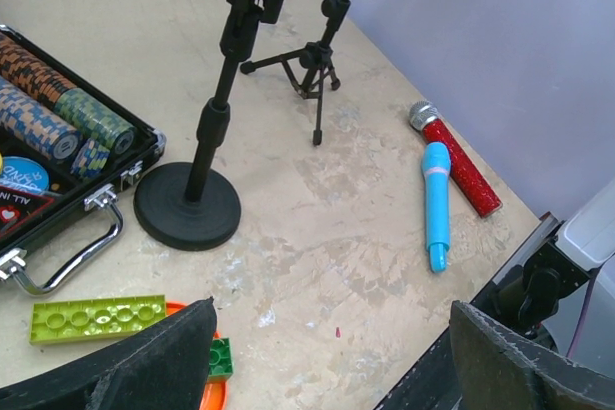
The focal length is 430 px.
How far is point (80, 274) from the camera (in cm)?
38.1
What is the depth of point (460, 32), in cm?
78.3
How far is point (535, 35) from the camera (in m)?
0.710
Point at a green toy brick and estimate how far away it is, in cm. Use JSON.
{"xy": [76, 320], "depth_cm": 34.2}
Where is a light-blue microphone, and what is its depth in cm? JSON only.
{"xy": [435, 159], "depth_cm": 67.9}
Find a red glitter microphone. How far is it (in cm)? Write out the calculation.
Pixel: (424, 115)
Edge pixels: (414, 104), (491, 212)
Size in the image = √((491 - 414)² + (212 - 104)²) = 133 px
Real size ≈ 23.1 cm
Depth = focal length · real size / size in the image = 430 · 23.1 / 133 = 74.7 cm
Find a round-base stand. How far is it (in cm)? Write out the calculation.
Pixel: (191, 225)
Edge pixels: (134, 206), (240, 206)
Size in the image = 240 - 134 = 106 px
Real size ≈ 10.7 cm
Depth = focal length · real size / size in the image = 430 · 10.7 / 106 = 43.4 cm
